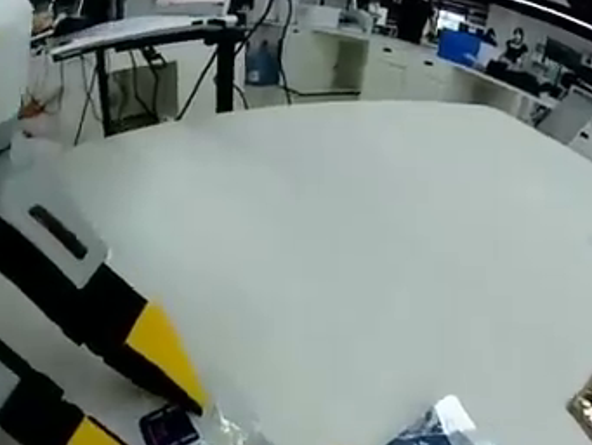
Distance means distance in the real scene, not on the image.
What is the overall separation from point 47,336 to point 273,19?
13.298ft

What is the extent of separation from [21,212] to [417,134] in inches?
20.06

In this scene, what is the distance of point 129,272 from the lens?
0.689 feet

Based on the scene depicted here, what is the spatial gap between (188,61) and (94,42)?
1.619m

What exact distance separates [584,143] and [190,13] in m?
2.048

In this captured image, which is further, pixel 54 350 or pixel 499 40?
pixel 499 40

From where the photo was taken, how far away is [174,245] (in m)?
0.236

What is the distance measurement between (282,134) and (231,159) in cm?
9.8

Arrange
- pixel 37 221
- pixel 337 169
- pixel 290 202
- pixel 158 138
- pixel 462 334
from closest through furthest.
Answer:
pixel 37 221 → pixel 462 334 → pixel 290 202 → pixel 337 169 → pixel 158 138

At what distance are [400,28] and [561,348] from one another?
4837mm

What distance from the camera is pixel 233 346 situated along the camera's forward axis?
172 mm

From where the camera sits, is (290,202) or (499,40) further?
(499,40)

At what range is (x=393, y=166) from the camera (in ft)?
1.285

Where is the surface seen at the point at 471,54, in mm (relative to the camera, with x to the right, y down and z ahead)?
(1241, -1272, 2261)

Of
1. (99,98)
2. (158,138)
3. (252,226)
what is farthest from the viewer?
(99,98)

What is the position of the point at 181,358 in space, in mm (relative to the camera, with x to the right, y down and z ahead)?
(-45, 52, 132)

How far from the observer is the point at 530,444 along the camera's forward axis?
0.431 feet

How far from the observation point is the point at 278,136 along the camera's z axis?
42.6 centimetres

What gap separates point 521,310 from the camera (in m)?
0.216

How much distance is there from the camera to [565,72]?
3.990m

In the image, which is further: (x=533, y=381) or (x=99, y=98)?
(x=99, y=98)

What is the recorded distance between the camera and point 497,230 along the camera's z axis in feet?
0.999

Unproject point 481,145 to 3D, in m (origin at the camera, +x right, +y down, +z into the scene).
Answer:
(0.300, -0.138, 0.540)
